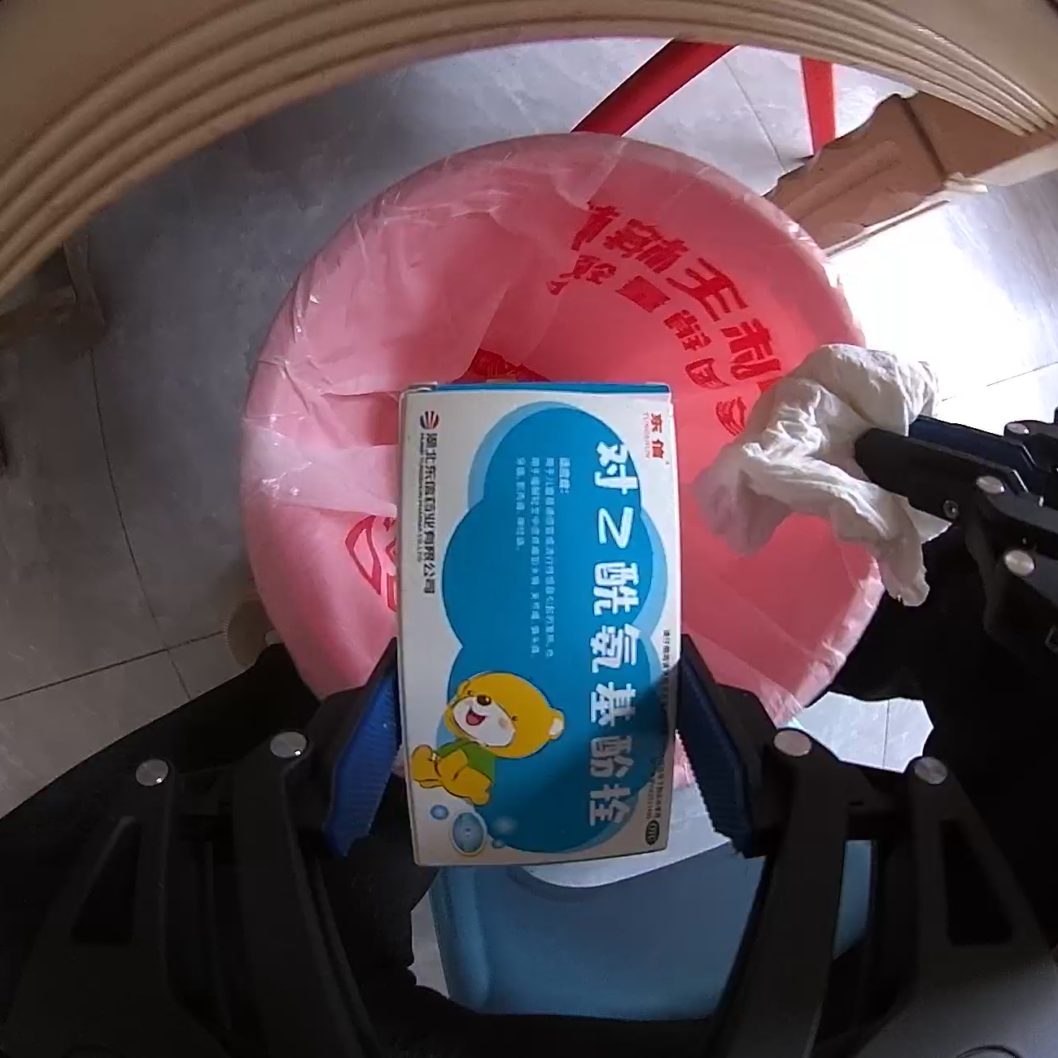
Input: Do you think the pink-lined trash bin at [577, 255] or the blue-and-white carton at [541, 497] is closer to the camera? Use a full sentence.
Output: Of the pink-lined trash bin at [577, 255] and the blue-and-white carton at [541, 497], the shallower in depth is the blue-and-white carton.
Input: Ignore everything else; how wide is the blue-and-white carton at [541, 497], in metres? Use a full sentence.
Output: The breadth of the blue-and-white carton at [541, 497] is about 0.060 m.
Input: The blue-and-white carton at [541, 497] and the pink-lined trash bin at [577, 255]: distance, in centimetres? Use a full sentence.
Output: The distance separating the blue-and-white carton at [541, 497] and the pink-lined trash bin at [577, 255] is roughly 16.2 cm.
